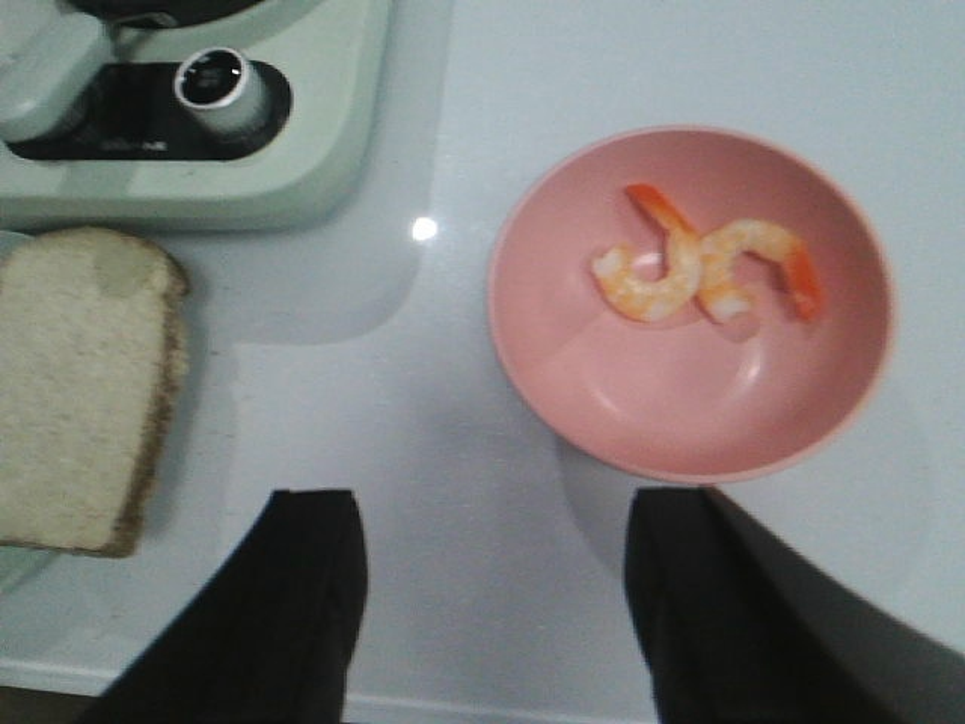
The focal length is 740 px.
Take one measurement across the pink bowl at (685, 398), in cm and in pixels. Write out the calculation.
Actual size ~ 13.4 cm
Opposite edges: (489, 304), (891, 304)
Size in pixels = 891 - 489 = 402 px
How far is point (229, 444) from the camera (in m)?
0.328
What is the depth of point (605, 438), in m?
0.270
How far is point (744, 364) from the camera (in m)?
0.289
